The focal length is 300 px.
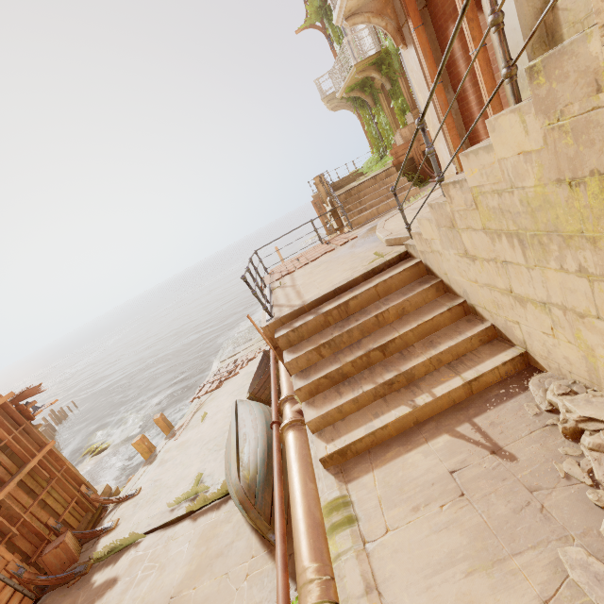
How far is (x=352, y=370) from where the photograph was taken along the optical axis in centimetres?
457

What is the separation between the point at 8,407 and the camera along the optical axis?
865 cm

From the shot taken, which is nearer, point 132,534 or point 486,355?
point 486,355

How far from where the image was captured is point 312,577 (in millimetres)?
3484

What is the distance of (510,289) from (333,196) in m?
9.64

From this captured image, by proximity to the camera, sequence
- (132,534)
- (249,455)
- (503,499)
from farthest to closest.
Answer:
1. (132,534)
2. (249,455)
3. (503,499)

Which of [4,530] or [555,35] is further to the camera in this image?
[4,530]

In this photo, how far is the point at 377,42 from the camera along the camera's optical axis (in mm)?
14398

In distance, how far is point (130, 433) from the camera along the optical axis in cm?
2131

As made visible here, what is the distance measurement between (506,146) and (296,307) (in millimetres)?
3943

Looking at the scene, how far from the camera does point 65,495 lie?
29.7ft

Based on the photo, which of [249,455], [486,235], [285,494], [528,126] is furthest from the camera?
[249,455]

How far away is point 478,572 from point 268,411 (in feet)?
20.7

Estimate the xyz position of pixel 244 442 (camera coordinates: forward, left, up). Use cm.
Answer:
(688, 130, -319)

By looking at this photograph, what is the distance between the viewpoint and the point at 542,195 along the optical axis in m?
2.44

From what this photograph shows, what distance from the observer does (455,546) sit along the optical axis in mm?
2523

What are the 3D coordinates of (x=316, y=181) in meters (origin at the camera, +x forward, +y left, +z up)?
(14.87, -0.72, 5.92)

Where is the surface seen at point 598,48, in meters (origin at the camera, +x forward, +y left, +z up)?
(1.66, -1.63, 1.39)

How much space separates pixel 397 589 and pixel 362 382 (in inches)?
87.3

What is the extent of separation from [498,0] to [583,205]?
4.09 m

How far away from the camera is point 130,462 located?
18.1 meters

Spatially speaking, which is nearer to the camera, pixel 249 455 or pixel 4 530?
pixel 249 455

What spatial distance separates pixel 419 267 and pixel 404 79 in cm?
1332
